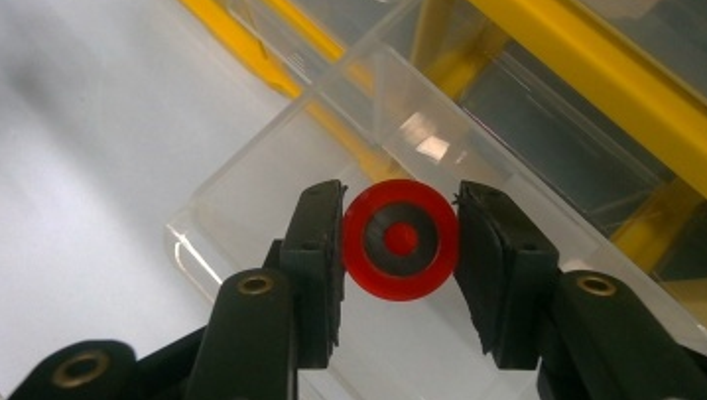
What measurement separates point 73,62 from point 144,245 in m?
0.16

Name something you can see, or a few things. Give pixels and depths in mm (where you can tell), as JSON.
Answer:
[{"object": "clear drawer", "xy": [274, 207]}, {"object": "red disc", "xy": [398, 239], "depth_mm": 86}]

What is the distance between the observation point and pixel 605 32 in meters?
0.10

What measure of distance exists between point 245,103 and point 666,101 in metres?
0.28

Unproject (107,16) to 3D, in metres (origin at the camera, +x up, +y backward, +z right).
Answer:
(0.146, -0.347, -0.196)

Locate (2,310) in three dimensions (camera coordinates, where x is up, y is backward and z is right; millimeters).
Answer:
(-75, -293, -237)

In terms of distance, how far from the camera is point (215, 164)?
1.045ft

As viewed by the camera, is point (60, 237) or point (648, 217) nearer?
point (648, 217)

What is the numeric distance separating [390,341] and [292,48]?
193mm

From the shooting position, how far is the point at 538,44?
0.10 meters

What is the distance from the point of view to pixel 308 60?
221 mm

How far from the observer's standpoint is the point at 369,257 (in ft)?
0.28

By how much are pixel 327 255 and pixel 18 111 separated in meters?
0.36

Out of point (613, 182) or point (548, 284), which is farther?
point (613, 182)

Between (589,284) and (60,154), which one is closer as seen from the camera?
(589,284)

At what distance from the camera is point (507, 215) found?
0.08 meters

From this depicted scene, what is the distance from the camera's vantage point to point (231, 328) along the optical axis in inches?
2.41

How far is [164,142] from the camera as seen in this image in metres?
0.32
